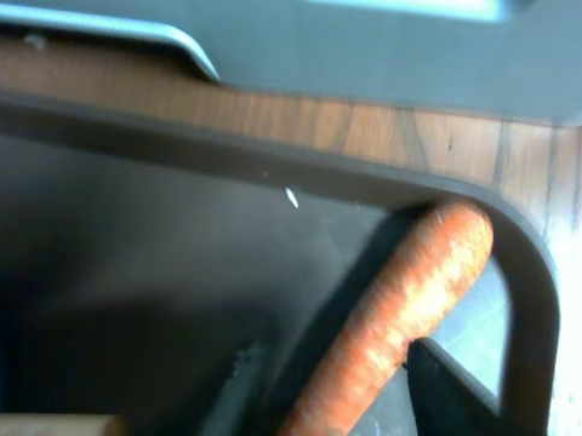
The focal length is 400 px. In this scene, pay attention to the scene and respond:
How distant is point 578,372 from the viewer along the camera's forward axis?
0.460 ft

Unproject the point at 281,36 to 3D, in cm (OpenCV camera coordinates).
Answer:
(-0.3, -5.7, 12.5)

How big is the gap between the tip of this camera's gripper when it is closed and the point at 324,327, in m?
0.053

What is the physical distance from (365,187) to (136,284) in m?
0.094

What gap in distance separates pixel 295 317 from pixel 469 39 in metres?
0.111

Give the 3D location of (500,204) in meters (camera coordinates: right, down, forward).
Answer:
(0.075, -0.005, 0.134)

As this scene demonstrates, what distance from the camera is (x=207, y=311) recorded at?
15.2 centimetres

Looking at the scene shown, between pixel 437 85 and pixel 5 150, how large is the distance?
0.168m

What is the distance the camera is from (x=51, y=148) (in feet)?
0.538

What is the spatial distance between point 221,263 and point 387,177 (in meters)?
0.070

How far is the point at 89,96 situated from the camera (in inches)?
6.48

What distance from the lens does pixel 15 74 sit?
0.170m

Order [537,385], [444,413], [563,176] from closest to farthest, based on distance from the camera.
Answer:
[444,413] → [537,385] → [563,176]

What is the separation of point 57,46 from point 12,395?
0.136 metres

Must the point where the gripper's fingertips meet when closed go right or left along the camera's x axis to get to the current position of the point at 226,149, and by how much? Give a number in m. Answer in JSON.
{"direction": "left", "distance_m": 0.032}

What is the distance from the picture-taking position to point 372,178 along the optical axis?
5.55 inches

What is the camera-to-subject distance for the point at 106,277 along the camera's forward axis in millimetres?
156

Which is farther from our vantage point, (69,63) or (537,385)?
(69,63)

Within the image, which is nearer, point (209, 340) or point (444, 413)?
point (444, 413)

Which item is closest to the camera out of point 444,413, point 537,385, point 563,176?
point 444,413

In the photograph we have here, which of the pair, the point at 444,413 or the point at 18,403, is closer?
the point at 444,413

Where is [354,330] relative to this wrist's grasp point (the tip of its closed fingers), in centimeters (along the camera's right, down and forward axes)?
(1.1, 0.2, 2.9)

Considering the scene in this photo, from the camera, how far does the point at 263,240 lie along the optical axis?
0.503 ft

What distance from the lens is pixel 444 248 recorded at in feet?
0.398

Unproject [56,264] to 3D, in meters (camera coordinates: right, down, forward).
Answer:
(-0.088, 0.018, 0.159)

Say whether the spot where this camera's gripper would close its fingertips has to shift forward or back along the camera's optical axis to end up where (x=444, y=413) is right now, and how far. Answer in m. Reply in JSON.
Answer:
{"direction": "back", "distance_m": 0.031}

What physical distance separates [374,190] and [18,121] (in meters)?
0.140
